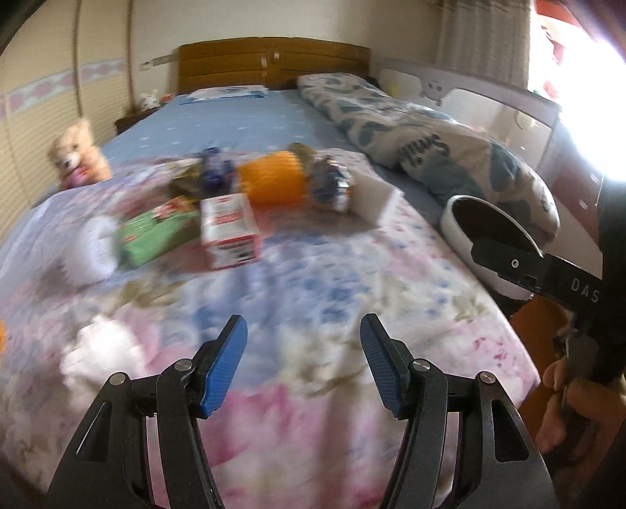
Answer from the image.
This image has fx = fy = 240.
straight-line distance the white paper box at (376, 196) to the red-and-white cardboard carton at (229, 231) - 0.163 m
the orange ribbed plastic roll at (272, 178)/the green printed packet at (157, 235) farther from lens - the orange ribbed plastic roll
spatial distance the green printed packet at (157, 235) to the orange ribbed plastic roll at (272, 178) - 0.143 m
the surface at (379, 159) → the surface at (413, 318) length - 0.544 m
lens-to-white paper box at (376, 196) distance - 0.258 m
